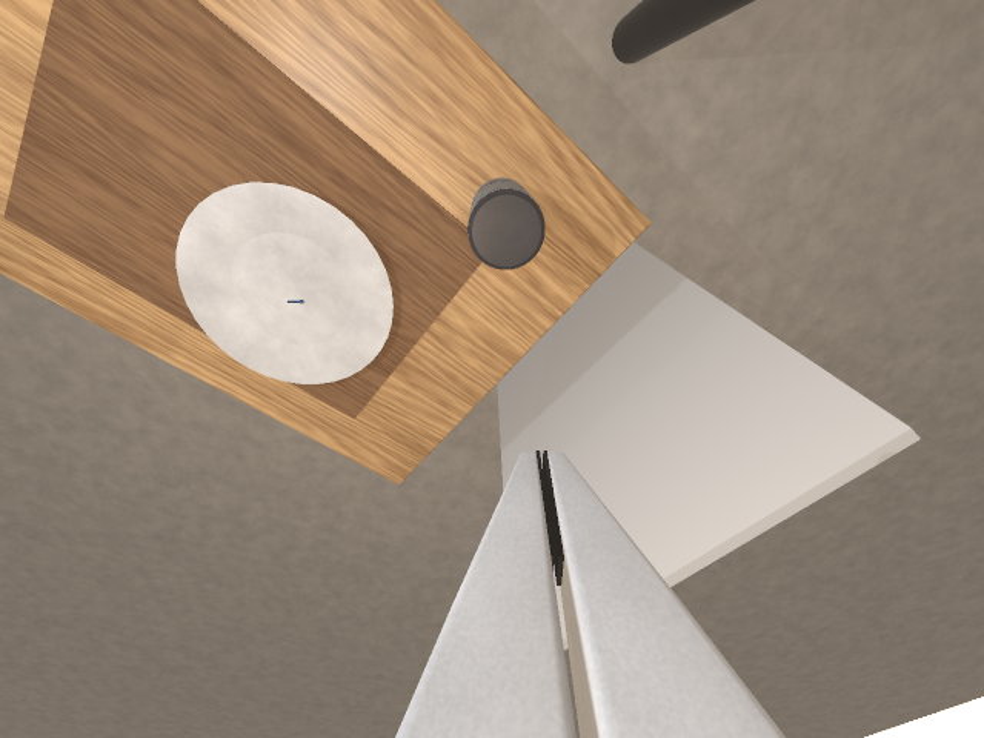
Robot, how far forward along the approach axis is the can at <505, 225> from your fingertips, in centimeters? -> 27 centimeters
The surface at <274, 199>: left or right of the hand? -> Left
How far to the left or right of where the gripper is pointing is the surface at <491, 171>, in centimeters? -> Left: 2 centimeters
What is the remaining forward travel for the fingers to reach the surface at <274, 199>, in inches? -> 15 inches
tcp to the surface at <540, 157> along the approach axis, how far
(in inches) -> 15 inches
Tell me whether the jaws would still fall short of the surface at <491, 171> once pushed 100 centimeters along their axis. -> Nope
